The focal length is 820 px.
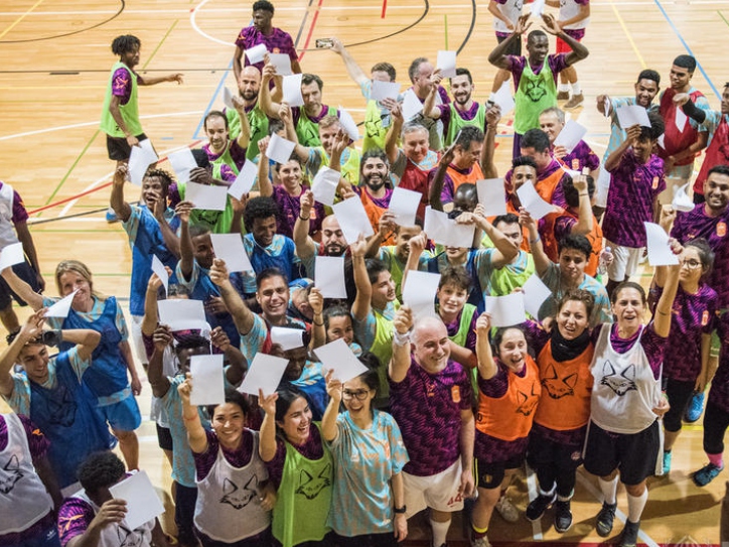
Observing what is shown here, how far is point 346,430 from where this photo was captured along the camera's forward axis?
4.56 meters

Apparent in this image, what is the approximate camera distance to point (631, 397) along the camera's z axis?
15.8 ft

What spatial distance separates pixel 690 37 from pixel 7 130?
35.1 feet

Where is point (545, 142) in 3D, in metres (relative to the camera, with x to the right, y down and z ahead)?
(1.47, -1.06, 6.63)

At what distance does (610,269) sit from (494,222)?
6.39 feet

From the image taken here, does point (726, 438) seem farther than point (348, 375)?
Yes

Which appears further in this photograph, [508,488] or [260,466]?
[508,488]

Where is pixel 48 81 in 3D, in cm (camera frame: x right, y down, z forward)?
(-502, -306, 1320)

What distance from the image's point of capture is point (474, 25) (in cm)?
1440

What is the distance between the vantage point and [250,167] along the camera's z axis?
6203 millimetres

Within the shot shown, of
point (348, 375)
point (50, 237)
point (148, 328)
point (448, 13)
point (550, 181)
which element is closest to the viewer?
point (348, 375)

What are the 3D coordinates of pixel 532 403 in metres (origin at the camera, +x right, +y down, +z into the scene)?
(1.00, 0.78, 4.88)

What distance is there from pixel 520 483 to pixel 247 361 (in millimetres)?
2224

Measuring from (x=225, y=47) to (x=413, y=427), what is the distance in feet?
35.6

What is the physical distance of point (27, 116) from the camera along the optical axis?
39.8ft

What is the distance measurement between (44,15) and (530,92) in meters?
11.2

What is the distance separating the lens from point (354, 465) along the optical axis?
4515mm

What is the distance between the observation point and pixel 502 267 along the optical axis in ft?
18.3

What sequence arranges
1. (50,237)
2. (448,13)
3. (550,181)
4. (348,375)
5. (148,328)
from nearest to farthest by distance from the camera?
(348,375)
(148,328)
(550,181)
(50,237)
(448,13)

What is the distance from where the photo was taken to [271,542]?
4759mm

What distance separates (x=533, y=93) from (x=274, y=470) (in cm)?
557

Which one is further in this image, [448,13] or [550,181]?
[448,13]

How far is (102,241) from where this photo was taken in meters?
9.15
